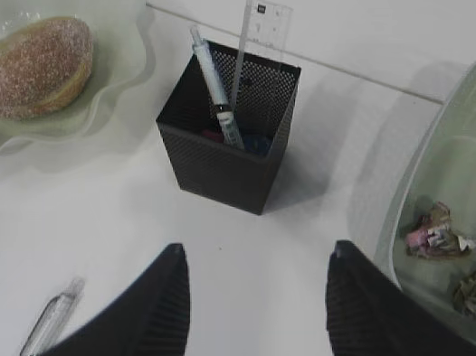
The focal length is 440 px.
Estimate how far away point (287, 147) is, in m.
0.381
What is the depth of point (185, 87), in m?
0.294
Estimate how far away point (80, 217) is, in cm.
35.2
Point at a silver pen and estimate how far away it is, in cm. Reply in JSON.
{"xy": [52, 319], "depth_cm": 31.1}
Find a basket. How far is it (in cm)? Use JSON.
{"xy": [223, 173], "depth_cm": 30.0}
